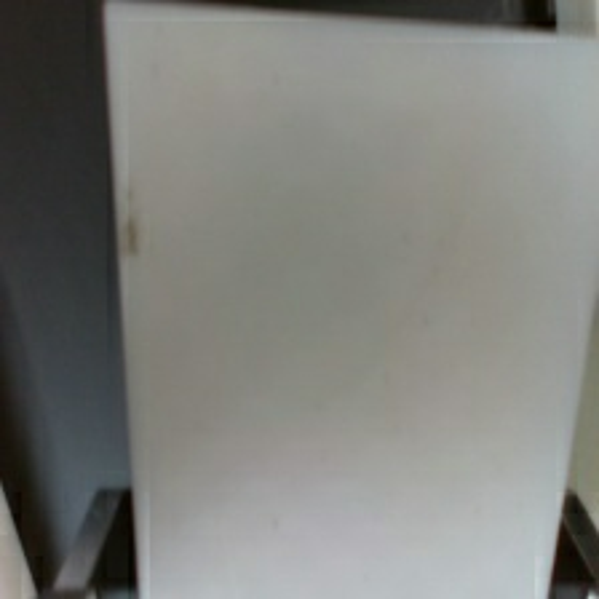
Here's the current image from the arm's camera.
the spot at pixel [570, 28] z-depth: 9in.
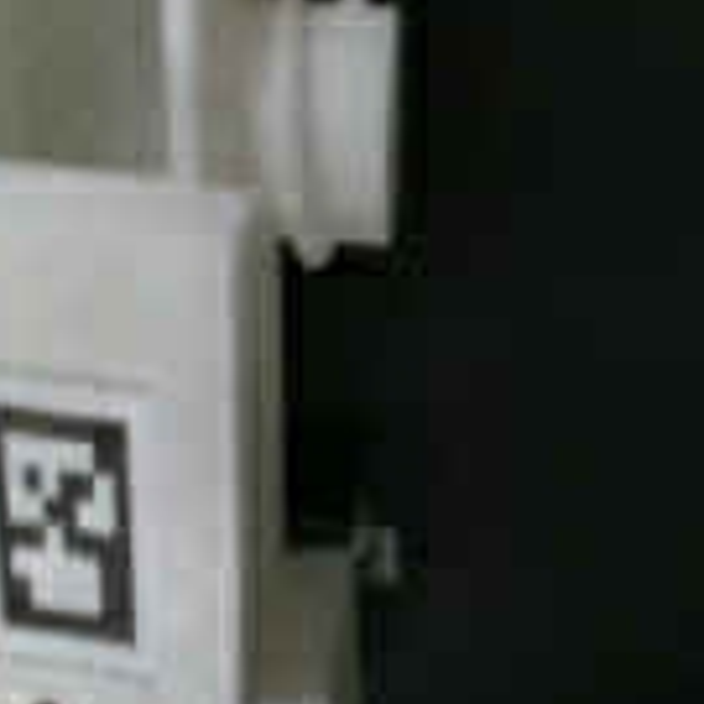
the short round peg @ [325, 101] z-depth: 5in.
